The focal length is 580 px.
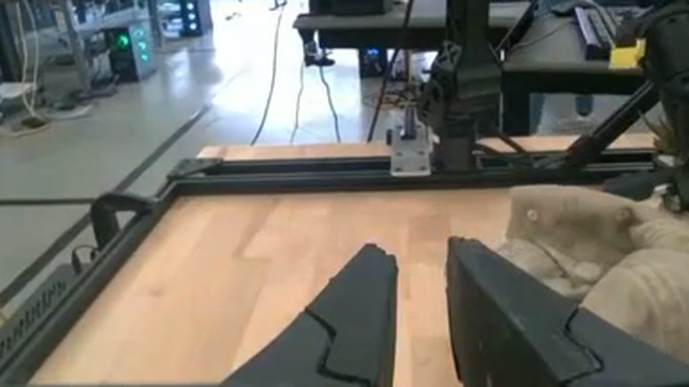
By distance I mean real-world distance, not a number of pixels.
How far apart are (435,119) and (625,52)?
30.5 centimetres

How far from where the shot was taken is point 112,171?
3.210 meters

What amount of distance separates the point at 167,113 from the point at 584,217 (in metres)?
4.005

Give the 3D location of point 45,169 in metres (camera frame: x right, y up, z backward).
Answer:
(-1.682, 0.140, -3.308)

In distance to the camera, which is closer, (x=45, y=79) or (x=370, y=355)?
(x=370, y=355)

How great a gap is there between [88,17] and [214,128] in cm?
214.9

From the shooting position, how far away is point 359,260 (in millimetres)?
95

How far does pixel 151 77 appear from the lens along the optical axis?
511.4 centimetres

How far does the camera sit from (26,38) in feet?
14.301

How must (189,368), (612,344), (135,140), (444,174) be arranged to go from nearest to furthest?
(612,344) → (189,368) → (444,174) → (135,140)

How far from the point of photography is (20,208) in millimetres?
2857

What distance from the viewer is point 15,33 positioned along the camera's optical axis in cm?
435.3

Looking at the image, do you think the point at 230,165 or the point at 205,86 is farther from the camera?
the point at 205,86

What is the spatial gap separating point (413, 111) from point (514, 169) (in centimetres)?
14.7

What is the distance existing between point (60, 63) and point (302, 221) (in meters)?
4.756

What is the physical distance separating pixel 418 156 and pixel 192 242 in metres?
0.305

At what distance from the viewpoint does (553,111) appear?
1048mm

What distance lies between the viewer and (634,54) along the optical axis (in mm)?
425

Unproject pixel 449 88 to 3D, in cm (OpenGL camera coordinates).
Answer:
(12.6, 12.6, -68.5)

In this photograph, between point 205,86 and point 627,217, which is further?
point 205,86

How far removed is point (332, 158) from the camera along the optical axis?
32.02 inches

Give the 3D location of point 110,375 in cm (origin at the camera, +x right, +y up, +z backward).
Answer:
(-18.3, -14.2, -47.0)

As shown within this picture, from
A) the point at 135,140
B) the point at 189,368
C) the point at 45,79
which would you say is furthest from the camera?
the point at 45,79
